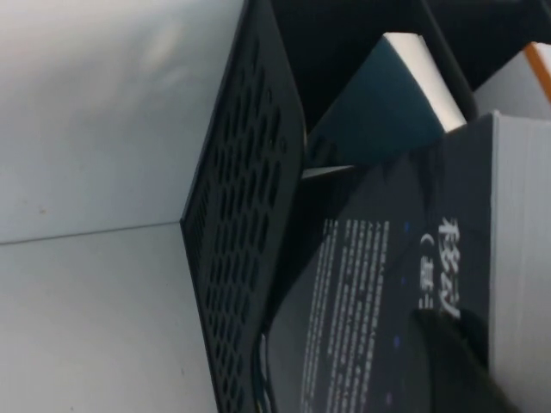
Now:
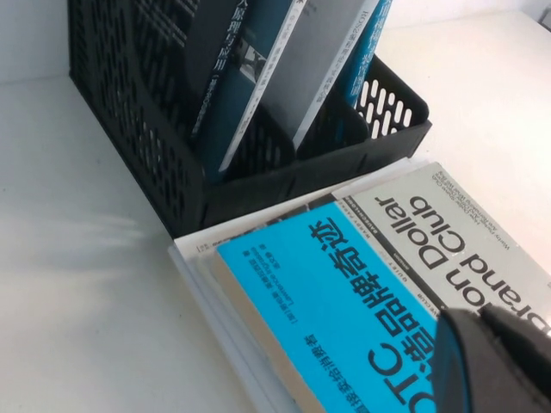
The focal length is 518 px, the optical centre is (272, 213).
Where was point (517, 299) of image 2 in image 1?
out of view
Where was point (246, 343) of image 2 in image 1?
out of view
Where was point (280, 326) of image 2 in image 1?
out of view
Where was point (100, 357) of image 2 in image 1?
out of view
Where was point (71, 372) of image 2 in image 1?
out of view
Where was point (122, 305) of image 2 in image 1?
out of view
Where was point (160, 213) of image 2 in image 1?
out of view
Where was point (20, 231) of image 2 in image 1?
out of view
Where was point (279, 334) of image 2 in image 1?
out of view
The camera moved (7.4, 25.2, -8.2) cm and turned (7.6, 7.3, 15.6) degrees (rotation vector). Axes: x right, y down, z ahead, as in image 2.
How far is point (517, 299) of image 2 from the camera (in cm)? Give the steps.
In image 1: out of view, so can't triangulate
Estimated depth ≈ 39.0 cm
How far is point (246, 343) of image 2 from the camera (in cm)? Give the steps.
In image 1: out of view, so can't triangulate
Estimated depth ≈ 34.2 cm
